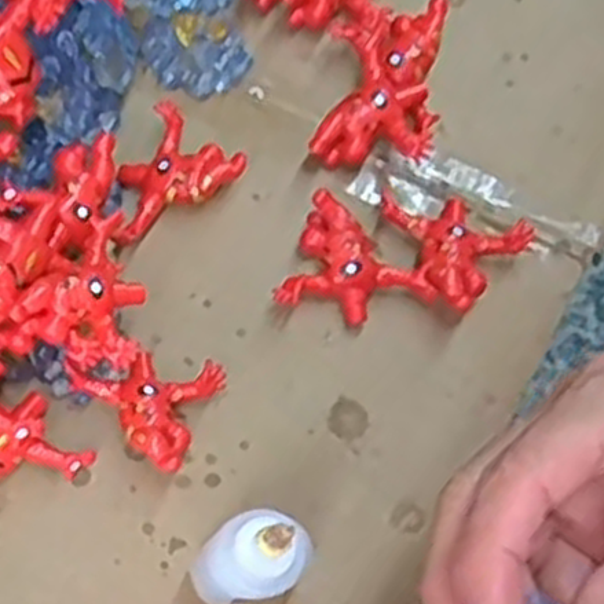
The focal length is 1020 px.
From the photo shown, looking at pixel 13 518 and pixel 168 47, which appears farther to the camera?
pixel 168 47

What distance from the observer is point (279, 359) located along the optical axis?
0.34m

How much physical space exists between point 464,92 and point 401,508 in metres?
0.15

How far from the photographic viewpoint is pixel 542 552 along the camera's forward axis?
27.5 cm

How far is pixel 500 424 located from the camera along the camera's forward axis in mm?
337

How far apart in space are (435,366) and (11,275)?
5.53 inches

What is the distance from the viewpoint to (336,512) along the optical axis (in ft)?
1.06

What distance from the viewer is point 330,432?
0.33m

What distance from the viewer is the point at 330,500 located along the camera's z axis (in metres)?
0.32

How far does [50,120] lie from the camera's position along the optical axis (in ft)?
1.08

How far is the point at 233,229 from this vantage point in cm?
35.1

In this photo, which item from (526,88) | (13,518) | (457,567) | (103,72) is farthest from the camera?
(526,88)

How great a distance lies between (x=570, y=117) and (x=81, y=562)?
226 mm

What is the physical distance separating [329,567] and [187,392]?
0.07m

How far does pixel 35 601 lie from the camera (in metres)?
0.30

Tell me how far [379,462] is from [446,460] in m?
0.02

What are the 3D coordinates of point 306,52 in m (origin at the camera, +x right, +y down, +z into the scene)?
(0.000, -0.087, 0.377)

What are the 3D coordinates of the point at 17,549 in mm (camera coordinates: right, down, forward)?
(-89, 77, 306)

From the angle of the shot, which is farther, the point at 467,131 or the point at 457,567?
the point at 467,131

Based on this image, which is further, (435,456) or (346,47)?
(346,47)

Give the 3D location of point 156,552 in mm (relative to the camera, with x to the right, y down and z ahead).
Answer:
(-45, 78, 310)

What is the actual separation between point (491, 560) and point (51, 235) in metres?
0.16

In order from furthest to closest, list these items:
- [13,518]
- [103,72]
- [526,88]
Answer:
[526,88]
[103,72]
[13,518]
